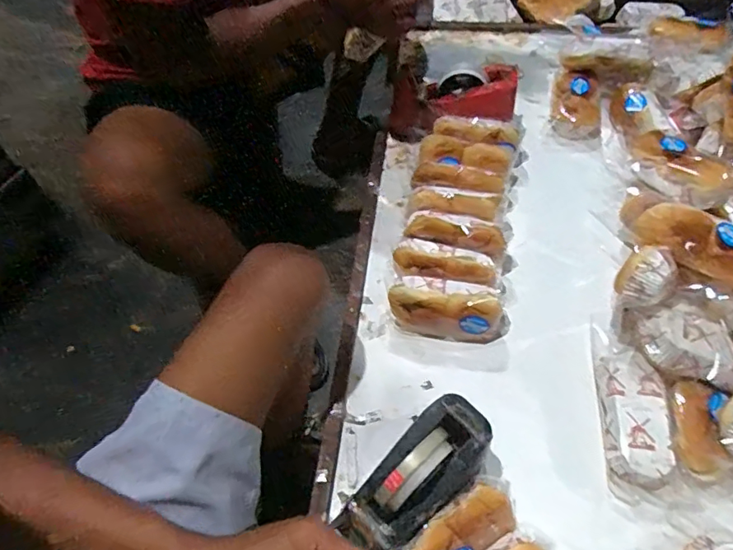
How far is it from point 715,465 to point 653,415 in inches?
2.93

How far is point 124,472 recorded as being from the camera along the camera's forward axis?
44.0 cm

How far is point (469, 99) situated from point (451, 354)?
15.85 inches

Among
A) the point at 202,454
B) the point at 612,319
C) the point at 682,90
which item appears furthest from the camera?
the point at 682,90

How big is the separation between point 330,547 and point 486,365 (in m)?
0.358

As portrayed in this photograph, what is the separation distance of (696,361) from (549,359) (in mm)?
158

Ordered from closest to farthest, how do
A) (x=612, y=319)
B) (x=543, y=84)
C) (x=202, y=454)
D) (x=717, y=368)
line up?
(x=202, y=454) < (x=717, y=368) < (x=612, y=319) < (x=543, y=84)

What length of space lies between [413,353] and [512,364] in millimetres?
127

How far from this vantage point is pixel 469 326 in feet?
2.054

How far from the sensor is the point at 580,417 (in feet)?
1.986

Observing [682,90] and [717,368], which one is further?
[682,90]

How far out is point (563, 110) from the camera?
81.7cm

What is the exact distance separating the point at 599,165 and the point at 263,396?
0.621 meters

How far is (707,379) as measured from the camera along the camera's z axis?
546mm

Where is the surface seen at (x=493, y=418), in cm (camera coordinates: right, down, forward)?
(15.5, 17.5, 61.2)

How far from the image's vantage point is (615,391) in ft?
1.870

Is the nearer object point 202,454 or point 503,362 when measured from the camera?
point 202,454

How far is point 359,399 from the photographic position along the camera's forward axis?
623mm

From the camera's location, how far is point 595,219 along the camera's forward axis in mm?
752

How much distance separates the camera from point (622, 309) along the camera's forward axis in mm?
657

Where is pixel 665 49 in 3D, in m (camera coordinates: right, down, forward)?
(0.493, -0.372, 0.828)

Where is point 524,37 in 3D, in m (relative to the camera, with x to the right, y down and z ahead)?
(0.305, -0.459, 0.969)
